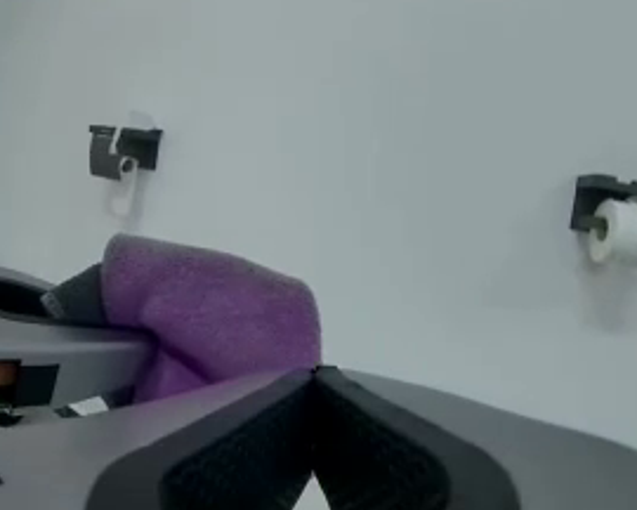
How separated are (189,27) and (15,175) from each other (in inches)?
38.16

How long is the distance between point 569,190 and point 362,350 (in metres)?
0.512

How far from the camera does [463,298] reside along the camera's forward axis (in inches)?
26.02

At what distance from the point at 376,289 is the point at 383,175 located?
226 millimetres

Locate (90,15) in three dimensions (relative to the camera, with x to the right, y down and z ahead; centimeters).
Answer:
(-76.1, -76.2, 88.6)

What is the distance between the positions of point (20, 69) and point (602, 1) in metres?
1.884

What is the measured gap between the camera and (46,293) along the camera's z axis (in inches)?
5.98

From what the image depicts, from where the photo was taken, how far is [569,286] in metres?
0.591

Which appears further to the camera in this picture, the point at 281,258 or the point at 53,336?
the point at 281,258

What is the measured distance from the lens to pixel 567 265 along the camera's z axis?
0.587m

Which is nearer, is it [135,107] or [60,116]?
[135,107]

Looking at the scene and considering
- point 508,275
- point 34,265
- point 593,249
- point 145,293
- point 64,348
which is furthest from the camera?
point 34,265

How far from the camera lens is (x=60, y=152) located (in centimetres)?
99.5

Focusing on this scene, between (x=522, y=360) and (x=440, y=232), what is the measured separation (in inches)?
11.82

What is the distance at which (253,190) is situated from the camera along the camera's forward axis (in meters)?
0.772

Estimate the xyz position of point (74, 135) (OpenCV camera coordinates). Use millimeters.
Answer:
(-785, -357, 961)

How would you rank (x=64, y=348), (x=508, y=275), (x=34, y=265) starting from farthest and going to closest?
1. (x=34, y=265)
2. (x=508, y=275)
3. (x=64, y=348)

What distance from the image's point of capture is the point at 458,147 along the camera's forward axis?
61.7 cm

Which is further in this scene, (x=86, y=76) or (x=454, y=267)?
(x=86, y=76)

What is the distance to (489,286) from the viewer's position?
641 mm

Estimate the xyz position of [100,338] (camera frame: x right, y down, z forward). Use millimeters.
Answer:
(-94, 39, 142)

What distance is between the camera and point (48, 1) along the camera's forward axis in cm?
96.4

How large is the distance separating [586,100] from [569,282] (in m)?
0.338
